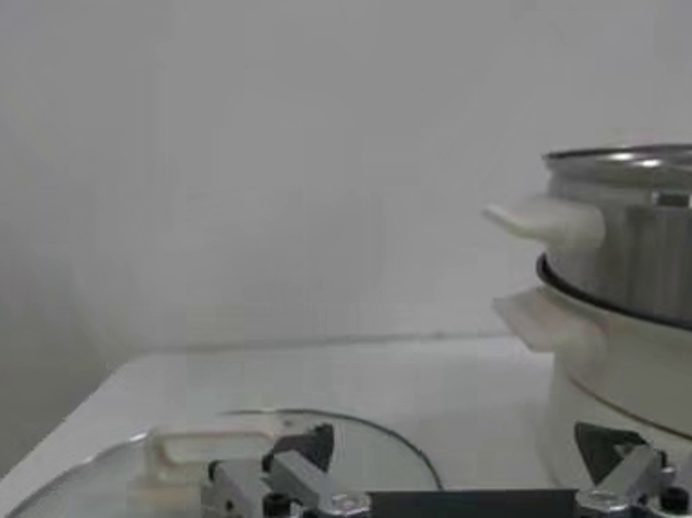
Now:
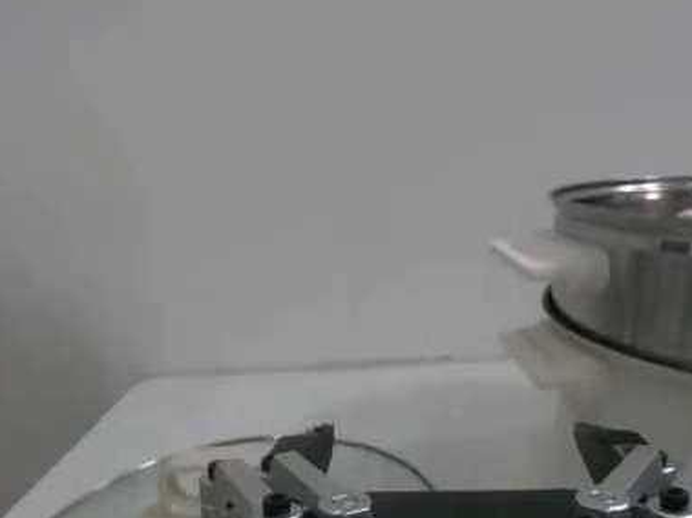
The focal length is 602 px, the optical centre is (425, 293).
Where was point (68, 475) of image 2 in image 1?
[57, 447]
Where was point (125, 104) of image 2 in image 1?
[113, 74]
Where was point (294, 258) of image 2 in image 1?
[287, 232]
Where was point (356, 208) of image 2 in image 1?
[350, 182]
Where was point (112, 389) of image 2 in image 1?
[104, 365]
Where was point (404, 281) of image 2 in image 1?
[398, 256]
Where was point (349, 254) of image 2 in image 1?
[343, 228]
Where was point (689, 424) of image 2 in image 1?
[685, 384]
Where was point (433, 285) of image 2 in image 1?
[428, 260]
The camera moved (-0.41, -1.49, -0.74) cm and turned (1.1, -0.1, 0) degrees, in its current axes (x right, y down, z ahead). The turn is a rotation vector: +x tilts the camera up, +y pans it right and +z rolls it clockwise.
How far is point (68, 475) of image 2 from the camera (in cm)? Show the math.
In image 1: (57, 447)
Lens distortion: small
Corrected for the turn = (57, 447) rotated by (-1.1, 0.1, 0) degrees = (57, 459)
Disparity in y = 459 - 475 = -16 px
Pixels from centre = 459 - 293 = 166 px
Depth = (focal length * move down - pixels from centre * move ahead) / disparity = (602 * (-1.49) - 166 * (-0.74)) / (-16) = (-896.98 - (-122.84)) / (-16) = -774.14 / (-16) = 48.4 cm
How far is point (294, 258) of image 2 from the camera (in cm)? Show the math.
In image 1: (287, 232)
Lens distortion: small
Corrected for the turn = (287, 232) rotated by (-1.1, 0.1, 0) degrees = (288, 244)
Disparity in y = 244 - 258 = -14 px
Pixels from centre = 244 - 293 = -49 px
Depth = (focal length * move down - pixels from centre * move ahead) / disparity = (602 * (-1.49) - (-49) * (-0.74)) / (-14) = (-896.98 - 36.26) / (-14) = -933.24 / (-14) = 66.7 cm
